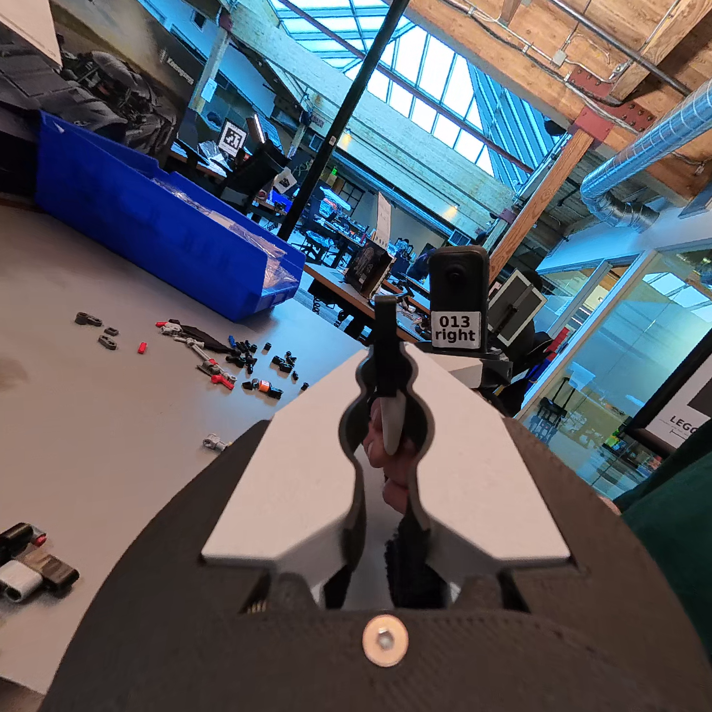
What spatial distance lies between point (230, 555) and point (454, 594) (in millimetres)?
46

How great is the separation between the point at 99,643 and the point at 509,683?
0.186 feet

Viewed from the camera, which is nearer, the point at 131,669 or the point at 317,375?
the point at 131,669

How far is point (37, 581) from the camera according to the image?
0.482ft

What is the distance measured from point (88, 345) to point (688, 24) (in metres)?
3.879

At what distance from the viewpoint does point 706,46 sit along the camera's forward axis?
2.749 meters

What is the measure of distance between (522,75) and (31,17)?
452.8 cm

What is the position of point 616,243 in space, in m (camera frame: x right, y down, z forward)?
(3.225, -1.356, 4.359)

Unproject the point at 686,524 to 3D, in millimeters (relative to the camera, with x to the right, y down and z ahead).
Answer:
(220, 113, 214)

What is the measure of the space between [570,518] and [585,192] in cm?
489.7

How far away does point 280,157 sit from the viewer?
250.7cm

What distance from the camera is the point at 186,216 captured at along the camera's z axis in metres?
0.468

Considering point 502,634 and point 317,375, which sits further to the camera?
point 317,375

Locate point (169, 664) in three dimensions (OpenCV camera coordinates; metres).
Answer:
(-0.023, 0.040, 0.046)

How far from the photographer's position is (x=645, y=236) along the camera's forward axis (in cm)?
382.0

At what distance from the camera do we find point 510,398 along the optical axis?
2108mm

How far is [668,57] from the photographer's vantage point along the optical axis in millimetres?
2990

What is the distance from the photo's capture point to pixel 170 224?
47.4cm

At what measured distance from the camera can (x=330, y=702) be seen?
0.041 m

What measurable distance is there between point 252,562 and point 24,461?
0.201m
